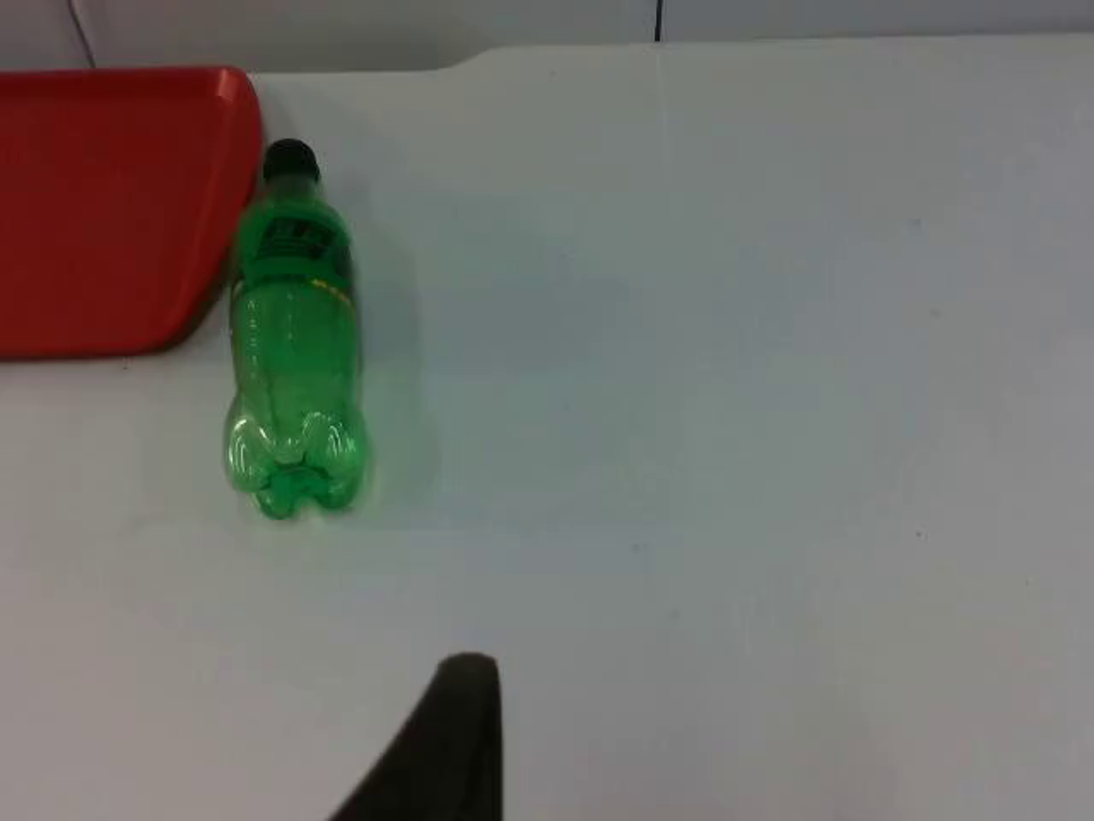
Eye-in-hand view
How wide should I open the fingers to get around the bottle? -> roughly 58 mm
distance from camera to the bottle? -> I'd estimate 448 mm.
